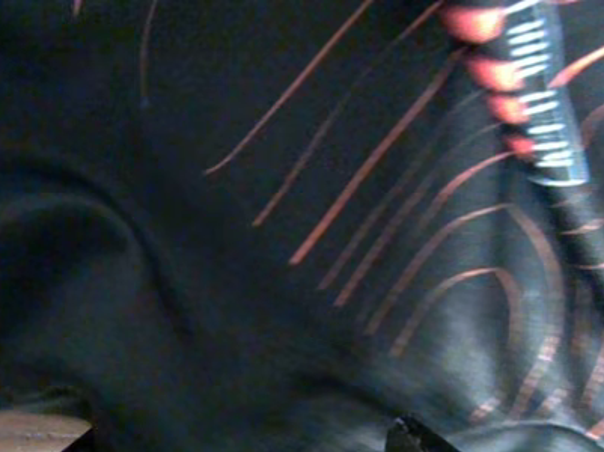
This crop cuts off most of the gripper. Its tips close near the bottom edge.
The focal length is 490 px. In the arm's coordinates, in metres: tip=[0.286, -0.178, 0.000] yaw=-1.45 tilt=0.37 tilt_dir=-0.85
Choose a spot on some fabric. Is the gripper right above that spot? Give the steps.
Fabric: at (169, 217)
Going straight down, the gripper lands at: (237, 414)
Error right in the image ≈ -0.013 m
Error up in the image ≈ 0.043 m
Image right, in the arm's axes = (cos(yaw), sin(yaw)) = (cos(-1.45), sin(-1.45)) = (0.121, -0.993)
Image up, in the arm's axes = (-sin(yaw), cos(yaw)) = (0.993, 0.121)
Move = error right × image right + error up × image up = -0.013 × (0.121, -0.993) + 0.043 × (0.993, 0.121) = (0.041, 0.018) m
New position = tip + move = (0.286, -0.178) + (0.041, 0.018) = (0.327, -0.160) m
Distance to move = √(0.041² + 0.018²) = 0.045 m
Lined up (within 0.02 m)? 0.045 ≥ 0.02, so no
